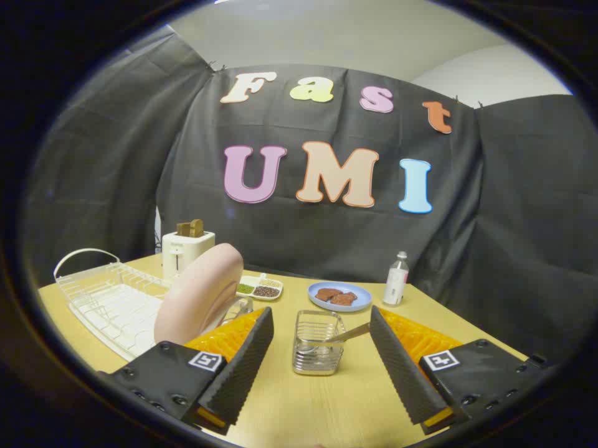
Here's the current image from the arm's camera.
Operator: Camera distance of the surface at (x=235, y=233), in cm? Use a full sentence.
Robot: In this image, the depth of the surface at (x=235, y=233) is roughly 92.9 centimetres.
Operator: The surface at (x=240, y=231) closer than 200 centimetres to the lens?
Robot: yes
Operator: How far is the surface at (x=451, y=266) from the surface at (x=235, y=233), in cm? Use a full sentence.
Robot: The vector from the surface at (x=451, y=266) to the surface at (x=235, y=233) has a length of 114.2 centimetres.
